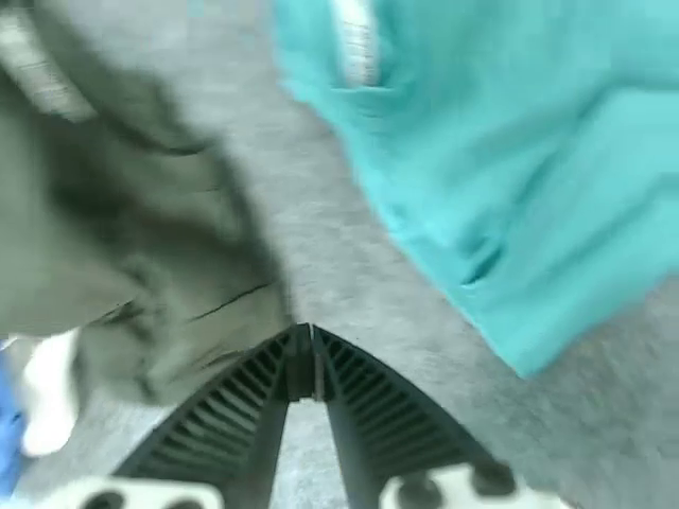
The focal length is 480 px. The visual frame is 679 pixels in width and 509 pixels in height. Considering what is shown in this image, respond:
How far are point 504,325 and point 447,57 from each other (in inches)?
4.96

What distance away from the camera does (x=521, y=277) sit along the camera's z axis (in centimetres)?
22.2

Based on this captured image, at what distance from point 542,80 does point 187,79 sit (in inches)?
6.35

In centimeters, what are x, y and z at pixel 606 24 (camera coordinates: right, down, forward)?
(11.4, -9.8, 20.3)

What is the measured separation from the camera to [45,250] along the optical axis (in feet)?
0.581

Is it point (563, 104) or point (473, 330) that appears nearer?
point (563, 104)

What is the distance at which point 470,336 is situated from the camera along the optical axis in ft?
0.768

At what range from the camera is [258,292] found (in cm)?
21.5

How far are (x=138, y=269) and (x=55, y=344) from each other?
86mm

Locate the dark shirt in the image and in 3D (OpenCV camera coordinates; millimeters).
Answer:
(97, 222), at (-95, -13, 190)

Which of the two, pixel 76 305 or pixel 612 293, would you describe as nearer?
pixel 76 305

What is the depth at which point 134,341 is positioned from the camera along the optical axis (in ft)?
0.791

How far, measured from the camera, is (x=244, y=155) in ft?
0.756

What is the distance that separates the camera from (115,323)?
239 millimetres

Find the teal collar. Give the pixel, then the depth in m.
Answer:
[477, 158], 0.219 m

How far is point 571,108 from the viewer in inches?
8.30

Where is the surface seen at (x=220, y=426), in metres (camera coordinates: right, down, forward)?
(-0.022, 0.032, 0.091)

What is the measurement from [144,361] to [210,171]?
0.340 feet
